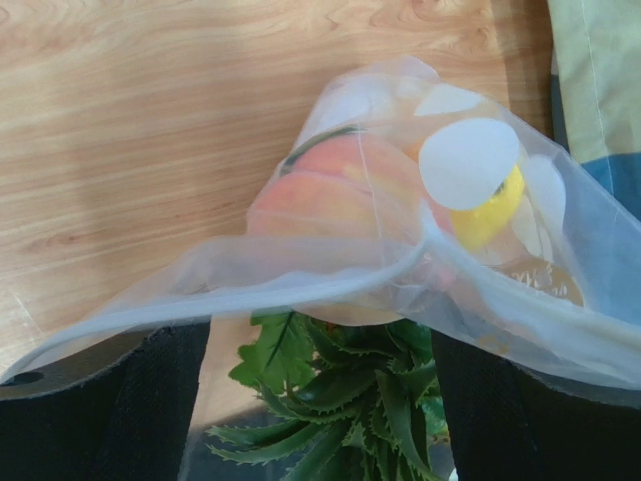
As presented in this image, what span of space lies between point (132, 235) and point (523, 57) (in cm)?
33.7

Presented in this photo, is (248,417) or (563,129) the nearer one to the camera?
(248,417)

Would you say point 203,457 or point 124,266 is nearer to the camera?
point 124,266

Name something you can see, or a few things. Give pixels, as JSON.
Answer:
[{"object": "food", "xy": [342, 195]}]

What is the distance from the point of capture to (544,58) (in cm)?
37.4

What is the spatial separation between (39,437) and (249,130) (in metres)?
0.217

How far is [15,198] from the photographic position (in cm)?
20.4

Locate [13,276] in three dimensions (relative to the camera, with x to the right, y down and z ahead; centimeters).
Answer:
(-14.7, 1.7, 20.6)

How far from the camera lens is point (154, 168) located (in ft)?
0.761

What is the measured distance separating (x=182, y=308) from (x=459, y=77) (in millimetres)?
290

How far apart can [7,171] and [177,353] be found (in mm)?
153

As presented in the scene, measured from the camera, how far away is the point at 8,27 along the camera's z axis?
19.7 centimetres

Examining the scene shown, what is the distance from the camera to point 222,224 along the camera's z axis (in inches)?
9.94

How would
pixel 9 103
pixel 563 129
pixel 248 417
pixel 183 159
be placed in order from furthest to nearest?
pixel 563 129 → pixel 248 417 → pixel 183 159 → pixel 9 103

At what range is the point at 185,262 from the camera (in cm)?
23.7

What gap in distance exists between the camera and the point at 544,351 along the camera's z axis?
0.315 ft

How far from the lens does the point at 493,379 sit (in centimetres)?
9.3

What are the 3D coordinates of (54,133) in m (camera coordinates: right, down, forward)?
(-0.129, -0.052, 0.209)
